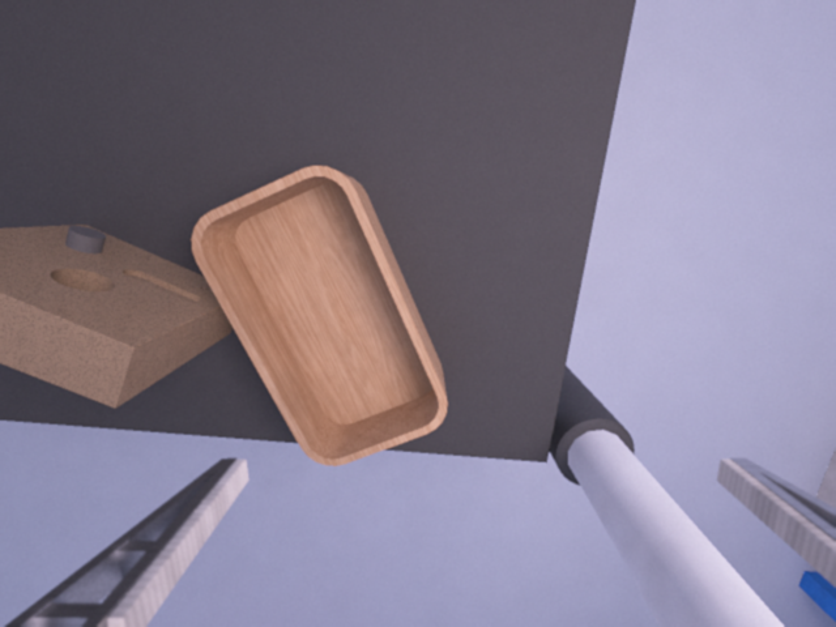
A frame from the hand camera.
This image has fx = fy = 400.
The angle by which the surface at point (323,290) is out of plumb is 90 degrees.
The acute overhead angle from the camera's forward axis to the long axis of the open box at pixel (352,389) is 24 degrees.
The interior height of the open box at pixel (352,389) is 66 mm.
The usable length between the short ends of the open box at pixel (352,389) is 249 mm.
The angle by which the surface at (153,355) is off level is 90 degrees.
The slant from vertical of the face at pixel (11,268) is 0 degrees.
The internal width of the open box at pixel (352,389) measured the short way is 137 mm.
